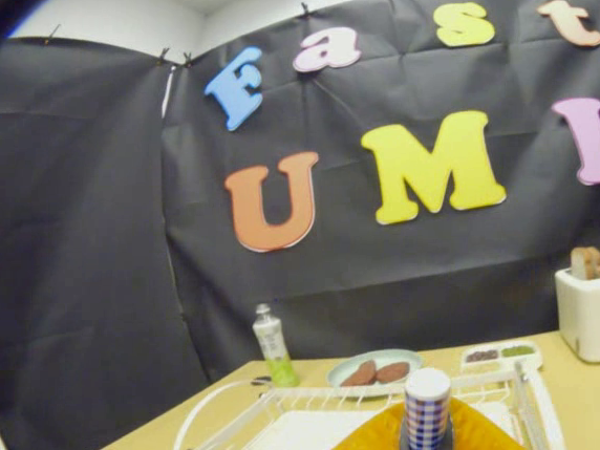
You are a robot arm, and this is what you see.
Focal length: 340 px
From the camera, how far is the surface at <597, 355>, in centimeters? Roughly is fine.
35
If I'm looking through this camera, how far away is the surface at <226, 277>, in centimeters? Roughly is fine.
105
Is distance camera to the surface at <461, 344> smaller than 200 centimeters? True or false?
true
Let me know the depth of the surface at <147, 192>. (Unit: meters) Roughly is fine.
1.10
